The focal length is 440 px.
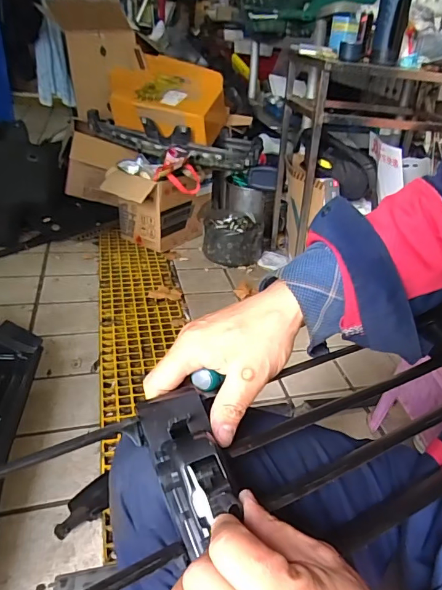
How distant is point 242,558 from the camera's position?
0.210m

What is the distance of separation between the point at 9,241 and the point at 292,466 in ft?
6.732

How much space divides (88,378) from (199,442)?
106.2 centimetres

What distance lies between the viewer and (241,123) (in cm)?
237.1

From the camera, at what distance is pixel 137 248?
83.76 inches

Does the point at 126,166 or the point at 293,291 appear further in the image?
the point at 126,166

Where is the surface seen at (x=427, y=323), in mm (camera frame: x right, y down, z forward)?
(239, 33, 477)

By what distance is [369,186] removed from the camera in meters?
1.648

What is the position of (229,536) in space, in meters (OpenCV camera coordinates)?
(0.005, 0.128, 0.220)

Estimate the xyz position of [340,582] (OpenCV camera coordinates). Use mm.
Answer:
(63, 154, 213)

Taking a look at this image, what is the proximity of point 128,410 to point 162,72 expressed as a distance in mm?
1707

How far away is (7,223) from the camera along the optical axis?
2.135 meters

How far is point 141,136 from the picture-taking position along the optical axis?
222.9cm

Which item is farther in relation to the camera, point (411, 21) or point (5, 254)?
point (5, 254)

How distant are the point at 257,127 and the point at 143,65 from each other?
610 millimetres

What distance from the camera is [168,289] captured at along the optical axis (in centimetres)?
178.2

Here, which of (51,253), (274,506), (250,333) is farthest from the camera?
(51,253)

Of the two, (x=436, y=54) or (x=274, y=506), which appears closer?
(x=274, y=506)

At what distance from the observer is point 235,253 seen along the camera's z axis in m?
1.946

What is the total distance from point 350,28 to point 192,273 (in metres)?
1.102

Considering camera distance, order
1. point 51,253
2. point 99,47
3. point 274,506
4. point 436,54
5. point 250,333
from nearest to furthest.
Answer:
point 274,506 → point 250,333 → point 436,54 → point 51,253 → point 99,47

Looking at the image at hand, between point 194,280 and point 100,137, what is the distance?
3.035ft

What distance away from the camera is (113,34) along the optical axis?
2479 mm
